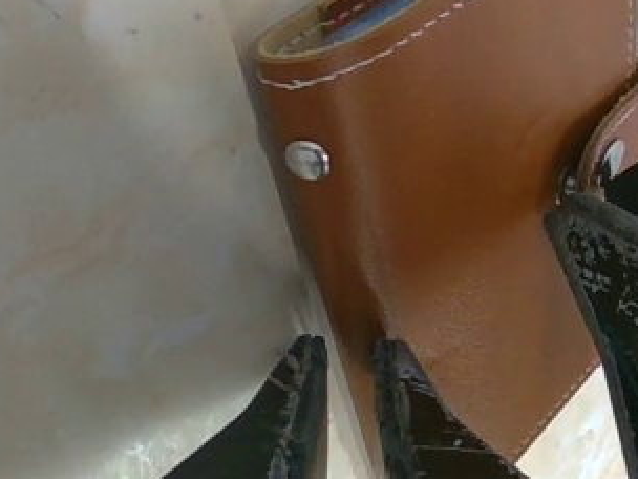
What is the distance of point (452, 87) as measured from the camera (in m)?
0.137

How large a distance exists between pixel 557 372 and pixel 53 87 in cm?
12.5

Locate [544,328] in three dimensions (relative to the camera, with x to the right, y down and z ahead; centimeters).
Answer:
(4.6, 1.8, 18.2)

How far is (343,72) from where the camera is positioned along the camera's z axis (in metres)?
0.122

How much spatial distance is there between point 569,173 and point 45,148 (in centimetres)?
9.8

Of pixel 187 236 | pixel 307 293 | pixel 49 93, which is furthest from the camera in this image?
pixel 307 293

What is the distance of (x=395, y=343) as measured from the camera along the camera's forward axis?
142 mm

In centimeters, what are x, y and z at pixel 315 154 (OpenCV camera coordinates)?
(0.0, -1.2, 13.0)

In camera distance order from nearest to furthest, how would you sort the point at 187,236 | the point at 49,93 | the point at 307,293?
the point at 49,93
the point at 187,236
the point at 307,293

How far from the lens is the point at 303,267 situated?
14.8 cm

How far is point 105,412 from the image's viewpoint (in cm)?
12.9

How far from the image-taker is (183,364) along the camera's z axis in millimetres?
137

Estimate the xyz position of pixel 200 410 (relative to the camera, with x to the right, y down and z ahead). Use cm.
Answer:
(-1.8, 2.7, 14.2)

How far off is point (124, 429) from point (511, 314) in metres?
0.076

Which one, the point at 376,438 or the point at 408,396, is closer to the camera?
the point at 408,396

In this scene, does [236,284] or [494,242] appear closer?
[236,284]

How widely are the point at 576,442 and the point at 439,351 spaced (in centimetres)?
10.6

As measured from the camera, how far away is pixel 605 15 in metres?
0.158

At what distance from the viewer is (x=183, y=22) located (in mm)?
118

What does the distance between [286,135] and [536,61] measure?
0.157ft

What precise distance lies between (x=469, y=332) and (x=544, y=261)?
2.3 cm

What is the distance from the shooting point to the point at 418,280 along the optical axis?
14.9 cm
